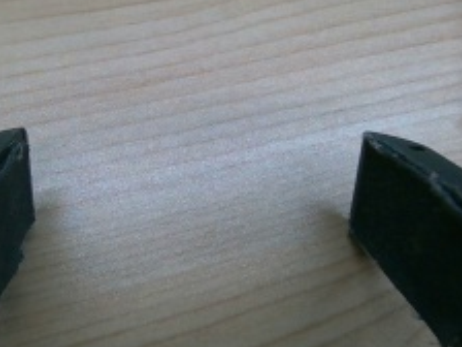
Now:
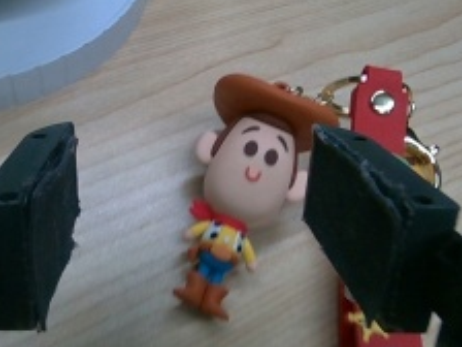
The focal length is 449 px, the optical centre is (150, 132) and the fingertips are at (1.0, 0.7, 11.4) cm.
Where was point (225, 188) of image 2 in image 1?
out of view
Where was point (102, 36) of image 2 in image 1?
out of view
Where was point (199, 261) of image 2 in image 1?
out of view
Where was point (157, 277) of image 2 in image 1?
[454, 87]
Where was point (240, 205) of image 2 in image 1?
out of view
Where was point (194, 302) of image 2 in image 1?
out of view
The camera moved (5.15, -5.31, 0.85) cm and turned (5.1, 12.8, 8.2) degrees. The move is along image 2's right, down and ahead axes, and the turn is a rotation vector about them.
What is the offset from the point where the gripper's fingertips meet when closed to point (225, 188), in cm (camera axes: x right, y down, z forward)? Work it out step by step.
Same point in image 1: out of view, so can't triangulate
Estimated depth ~ 13.0 cm
Right of the camera = (x - centre x) * depth / focal length = (225 - 150) * 13.0 / 449 = 2.2 cm
Down from the camera = (y - centre y) * depth / focal length = (188 - 132) * 13.0 / 449 = 1.6 cm
From the fingertips = (right, down, depth) - fingertips = (2.2, 1.6, 13.0) - (1.0, 0.7, 11.4) = (1.2, 0.9, 1.6) cm
If I closed now, would that point be between the fingertips? maybe
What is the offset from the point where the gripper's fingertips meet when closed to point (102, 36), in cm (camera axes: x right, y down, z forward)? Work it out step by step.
Same point in image 1: out of view, so can't triangulate
Estimated depth ~ 16.7 cm
Right of the camera = (x - centre x) * depth / focal length = (102 - 150) * 16.7 / 449 = -1.8 cm
Down from the camera = (y - centre y) * depth / focal length = (36 - 132) * 16.7 / 449 = -3.6 cm
From the fingertips = (right, down, depth) - fingertips = (-1.8, -3.6, 16.7) - (1.0, 0.7, 11.4) = (-2.8, -4.3, 5.3) cm
If I closed now, would that point be between the fingertips? no
